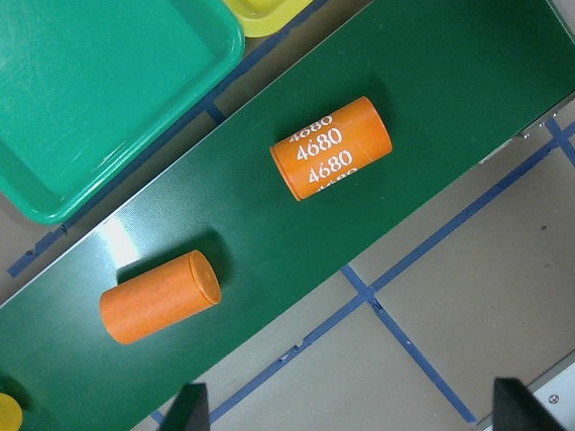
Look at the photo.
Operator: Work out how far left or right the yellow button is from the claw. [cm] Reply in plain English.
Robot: The lateral move that lines the hand up with the yellow button is 26.7 cm to the left.
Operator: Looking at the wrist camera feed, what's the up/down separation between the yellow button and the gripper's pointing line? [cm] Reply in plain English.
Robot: In the gripper's frame, the yellow button sits relative to its pointing line, up or down, at 11.8 cm down.
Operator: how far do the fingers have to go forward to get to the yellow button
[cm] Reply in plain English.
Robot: The remaining forward travel before the fingers are even with the yellow button is 21.4 cm.
